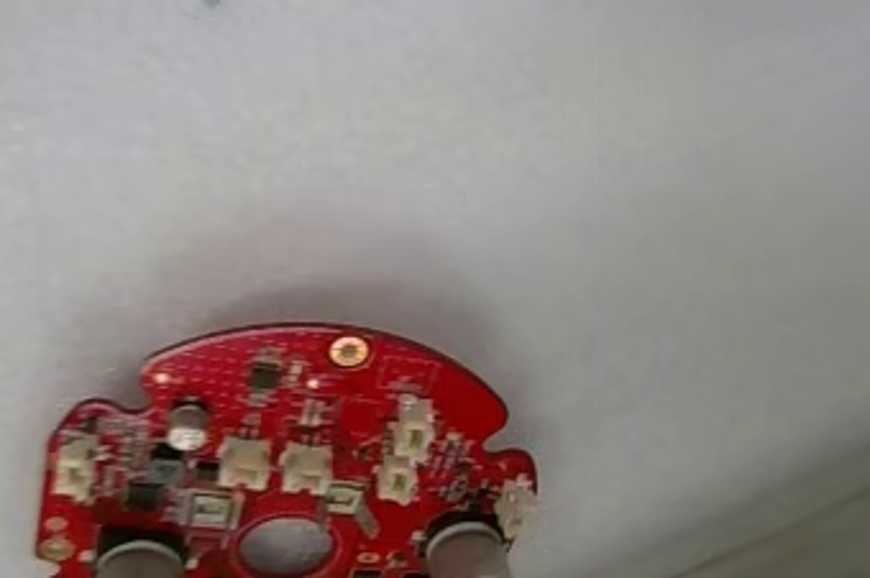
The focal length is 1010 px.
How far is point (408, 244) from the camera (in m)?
0.182
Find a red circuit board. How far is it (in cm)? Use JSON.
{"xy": [346, 407], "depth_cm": 17.8}
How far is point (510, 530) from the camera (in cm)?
19.8
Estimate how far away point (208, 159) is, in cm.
16.9
